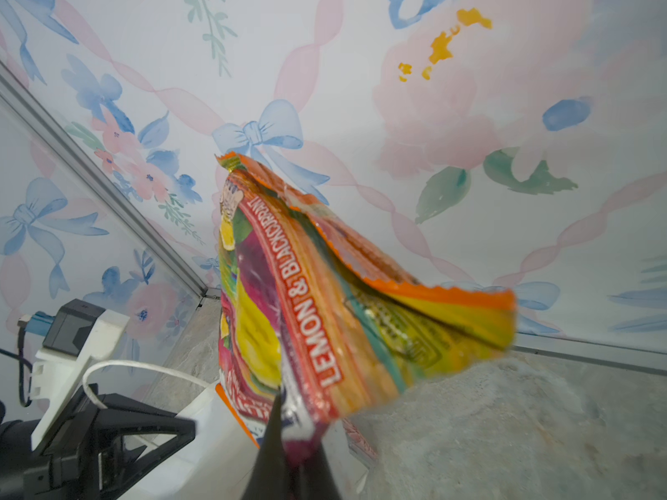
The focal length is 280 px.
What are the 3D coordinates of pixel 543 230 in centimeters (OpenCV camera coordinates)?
(23.9, -2.2, 36.8)

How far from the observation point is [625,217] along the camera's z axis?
0.334 metres

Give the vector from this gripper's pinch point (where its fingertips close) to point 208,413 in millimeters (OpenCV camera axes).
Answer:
(-100, 89, 149)

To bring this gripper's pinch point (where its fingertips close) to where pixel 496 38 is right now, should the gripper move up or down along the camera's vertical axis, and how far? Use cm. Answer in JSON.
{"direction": "up", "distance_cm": 21.2}

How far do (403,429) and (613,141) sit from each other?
39.9 cm

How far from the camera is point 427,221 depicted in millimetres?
400

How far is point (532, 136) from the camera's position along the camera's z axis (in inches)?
11.73

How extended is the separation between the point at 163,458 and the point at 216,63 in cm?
38.6

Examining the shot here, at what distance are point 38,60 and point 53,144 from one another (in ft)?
0.460

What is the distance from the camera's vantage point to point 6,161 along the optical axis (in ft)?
1.308

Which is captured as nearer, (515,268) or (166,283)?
(515,268)

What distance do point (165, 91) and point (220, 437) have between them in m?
0.403

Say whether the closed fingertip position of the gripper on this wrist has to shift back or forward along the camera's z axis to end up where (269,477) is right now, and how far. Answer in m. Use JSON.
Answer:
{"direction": "back", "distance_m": 0.034}

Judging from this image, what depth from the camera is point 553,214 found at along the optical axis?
0.349m

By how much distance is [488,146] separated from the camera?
31.4 cm

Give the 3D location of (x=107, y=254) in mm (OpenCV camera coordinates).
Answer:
(-498, 10, 551)

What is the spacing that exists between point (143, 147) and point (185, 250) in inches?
10.92

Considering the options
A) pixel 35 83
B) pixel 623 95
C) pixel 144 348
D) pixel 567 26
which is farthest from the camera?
pixel 144 348

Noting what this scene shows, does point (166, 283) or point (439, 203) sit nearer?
point (439, 203)

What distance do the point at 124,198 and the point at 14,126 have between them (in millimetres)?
199

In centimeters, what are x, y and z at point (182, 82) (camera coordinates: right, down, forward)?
(-19.8, -20.5, 34.1)

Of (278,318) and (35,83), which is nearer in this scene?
(278,318)

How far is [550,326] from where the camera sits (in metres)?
0.479

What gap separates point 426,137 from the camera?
32.1cm

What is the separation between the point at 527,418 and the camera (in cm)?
41.9

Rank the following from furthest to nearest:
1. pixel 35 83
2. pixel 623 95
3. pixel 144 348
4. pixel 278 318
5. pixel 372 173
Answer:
pixel 144 348 > pixel 35 83 > pixel 372 173 > pixel 623 95 > pixel 278 318

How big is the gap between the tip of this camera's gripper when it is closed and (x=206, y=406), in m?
0.198
